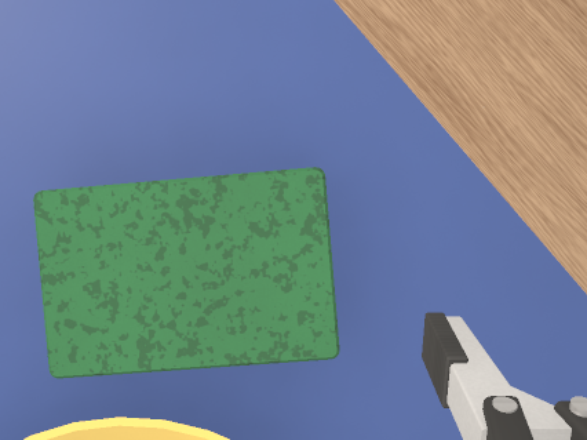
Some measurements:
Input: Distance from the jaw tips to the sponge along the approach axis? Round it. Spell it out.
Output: Five centimetres
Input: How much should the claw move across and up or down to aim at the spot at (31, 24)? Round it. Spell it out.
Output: Left: seven centimetres / up: seven centimetres
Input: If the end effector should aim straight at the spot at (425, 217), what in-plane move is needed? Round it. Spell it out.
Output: Right: seven centimetres / up: zero centimetres
